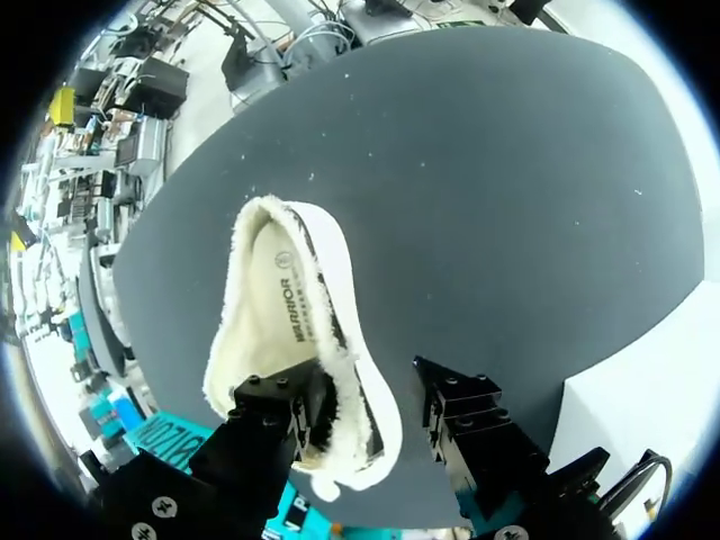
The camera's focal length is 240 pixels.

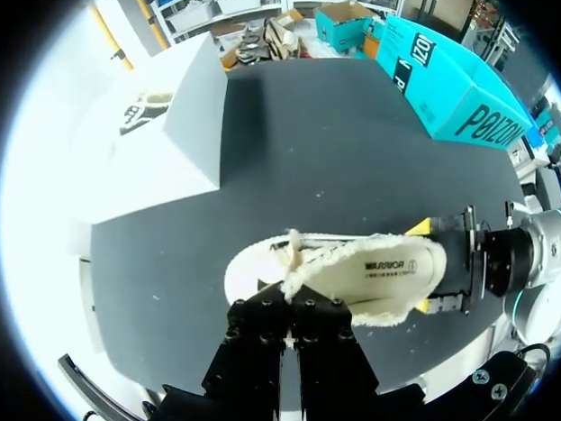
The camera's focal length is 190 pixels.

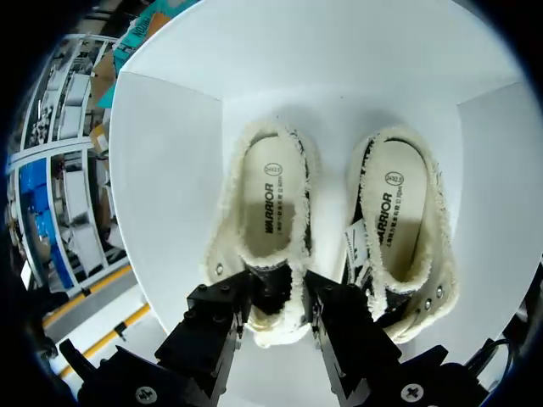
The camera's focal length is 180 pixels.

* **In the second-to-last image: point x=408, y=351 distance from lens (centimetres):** 16.9
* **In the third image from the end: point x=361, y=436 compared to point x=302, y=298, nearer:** point x=361, y=436
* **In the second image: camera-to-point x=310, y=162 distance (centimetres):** 26.6
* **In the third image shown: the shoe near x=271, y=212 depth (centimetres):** 17.4
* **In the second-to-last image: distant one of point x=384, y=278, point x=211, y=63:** point x=211, y=63
